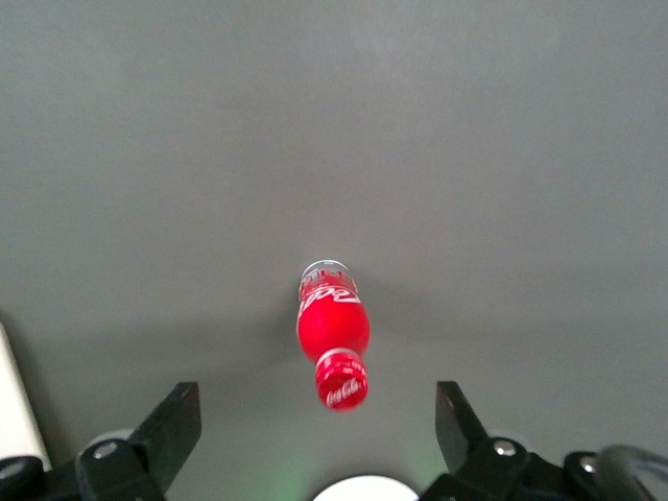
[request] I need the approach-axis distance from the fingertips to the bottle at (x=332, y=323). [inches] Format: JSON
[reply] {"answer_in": 3.5}
